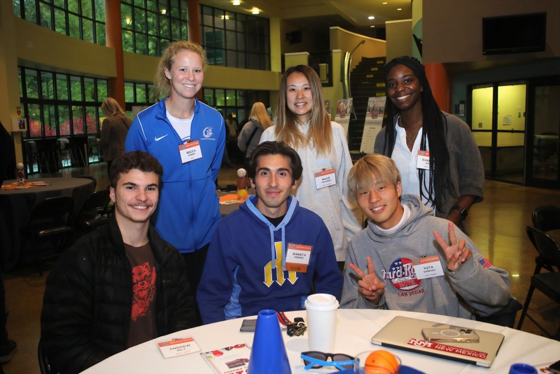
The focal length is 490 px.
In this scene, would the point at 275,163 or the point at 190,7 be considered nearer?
the point at 275,163

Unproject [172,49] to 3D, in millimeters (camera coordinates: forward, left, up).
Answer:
(2422, 537, 688)

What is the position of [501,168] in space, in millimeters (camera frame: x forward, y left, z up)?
(11336, -5170, 422)

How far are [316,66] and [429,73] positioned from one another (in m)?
8.37

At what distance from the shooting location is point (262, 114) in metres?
6.77

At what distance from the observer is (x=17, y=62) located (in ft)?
36.3

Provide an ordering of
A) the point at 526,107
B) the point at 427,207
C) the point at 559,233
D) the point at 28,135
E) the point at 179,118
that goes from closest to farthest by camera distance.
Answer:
the point at 427,207, the point at 179,118, the point at 559,233, the point at 526,107, the point at 28,135

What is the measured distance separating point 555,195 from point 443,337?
905 centimetres

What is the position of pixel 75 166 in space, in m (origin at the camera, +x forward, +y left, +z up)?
(15.20, 6.42, 0.63)

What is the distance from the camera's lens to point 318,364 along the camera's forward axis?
1241 mm

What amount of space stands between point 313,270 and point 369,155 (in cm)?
59

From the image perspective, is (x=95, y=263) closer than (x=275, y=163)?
Yes

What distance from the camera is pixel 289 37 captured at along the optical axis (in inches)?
918

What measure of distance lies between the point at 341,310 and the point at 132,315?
32.1 inches

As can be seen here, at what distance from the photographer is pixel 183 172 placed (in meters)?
2.41

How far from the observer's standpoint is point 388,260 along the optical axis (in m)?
1.98

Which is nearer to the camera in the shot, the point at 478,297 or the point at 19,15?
the point at 478,297

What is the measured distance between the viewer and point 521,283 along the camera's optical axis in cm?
437

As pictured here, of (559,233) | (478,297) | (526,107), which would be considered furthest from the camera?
(526,107)

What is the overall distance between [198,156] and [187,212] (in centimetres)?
28

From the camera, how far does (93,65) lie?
13.5 meters

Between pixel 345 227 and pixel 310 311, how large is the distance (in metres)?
1.47

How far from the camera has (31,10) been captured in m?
12.1
